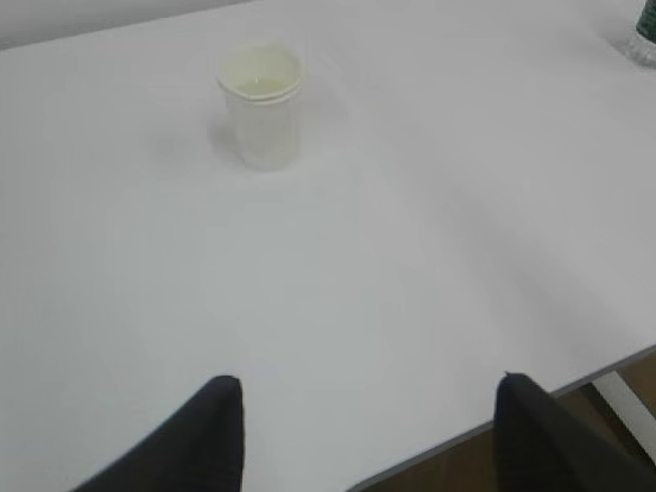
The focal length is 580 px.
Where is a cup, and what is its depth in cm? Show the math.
Pixel: (259, 75)
Endpoints: (259, 45), (259, 169)
Size in the image = 169 - 45 = 124 px
Actual size ~ 10.1 cm
Distance = focal length * actual size / size in the image = 580 * 10.1 / 124 = 47.2 cm
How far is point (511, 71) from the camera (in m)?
0.609
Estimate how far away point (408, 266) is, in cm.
44.5
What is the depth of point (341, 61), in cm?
61.4
